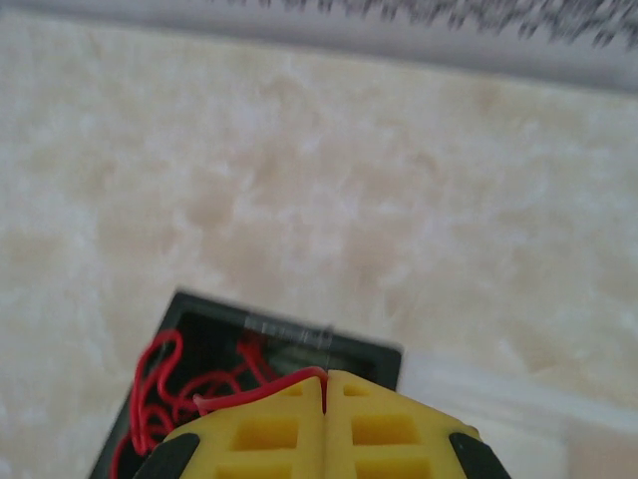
**So how far is point (x=373, y=135) from point (x=547, y=214)?
[A] 0.15 m
[B] 0.07 m**
[A]

**Next: point (x=415, y=198) or point (x=214, y=422), which is closer to the camera?
[A] point (x=415, y=198)
[B] point (x=214, y=422)**
[B]

**If you measured from the camera, how much farther would point (x=373, y=135) be than point (x=523, y=239)?
[A] 0.05 m
[B] 0.08 m**
[A]

**Checking: how far is point (x=81, y=360) from my camera right now?
[A] 0.12 m
[B] 0.06 m
[C] 0.27 m
[D] 0.59 m**
[C]

**How far off is point (x=547, y=214) from whoever took this picture?
[A] 0.20 m
[B] 0.30 m**
[B]

**What's the distance from my viewpoint to point (x=518, y=409)?
[A] 0.12 m
[B] 0.24 m**
[B]

